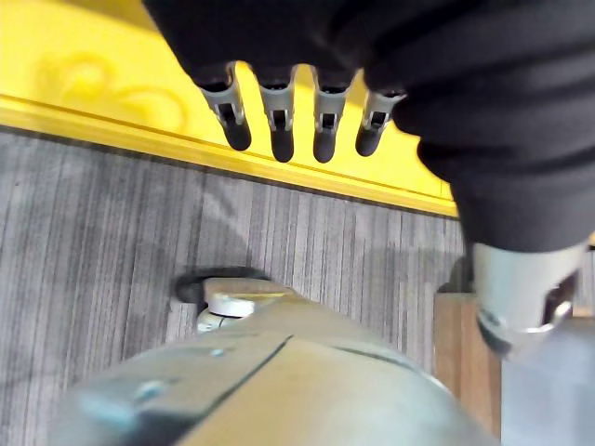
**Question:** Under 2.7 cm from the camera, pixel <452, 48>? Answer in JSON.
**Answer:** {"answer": false}

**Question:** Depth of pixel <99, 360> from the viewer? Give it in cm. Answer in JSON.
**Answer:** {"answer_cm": 48.3}

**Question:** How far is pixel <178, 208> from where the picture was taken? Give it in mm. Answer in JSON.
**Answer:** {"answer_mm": 566}

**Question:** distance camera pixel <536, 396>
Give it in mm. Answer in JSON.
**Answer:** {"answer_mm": 536}

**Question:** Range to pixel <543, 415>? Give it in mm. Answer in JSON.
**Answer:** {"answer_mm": 520}

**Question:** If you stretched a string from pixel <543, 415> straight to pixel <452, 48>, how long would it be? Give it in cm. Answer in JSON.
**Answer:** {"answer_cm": 70.5}

